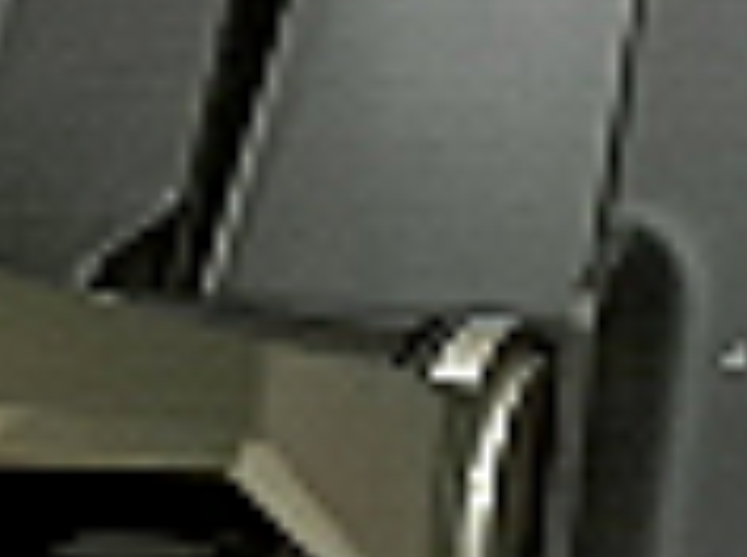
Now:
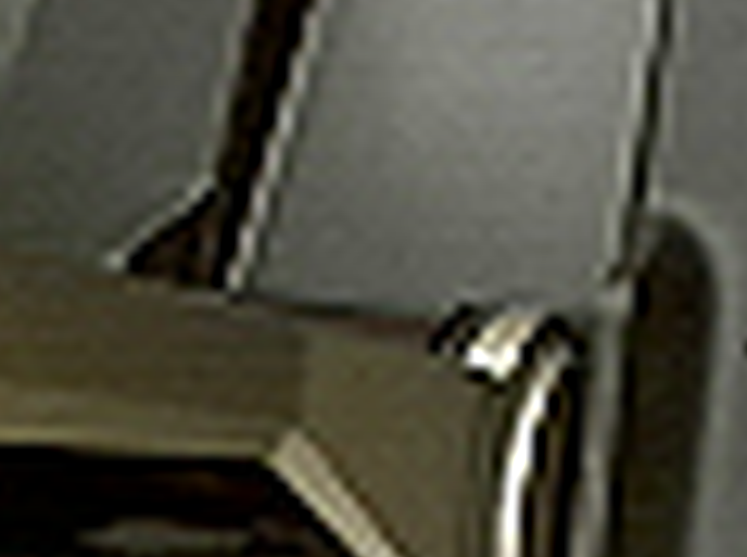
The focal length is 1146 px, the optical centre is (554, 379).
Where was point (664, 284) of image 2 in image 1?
[632, 297]
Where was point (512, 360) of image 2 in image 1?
[474, 374]
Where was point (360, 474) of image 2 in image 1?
[324, 487]
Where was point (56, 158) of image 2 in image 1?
[31, 168]
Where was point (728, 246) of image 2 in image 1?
[698, 258]
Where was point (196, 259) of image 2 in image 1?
[169, 265]
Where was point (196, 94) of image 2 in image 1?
[169, 105]
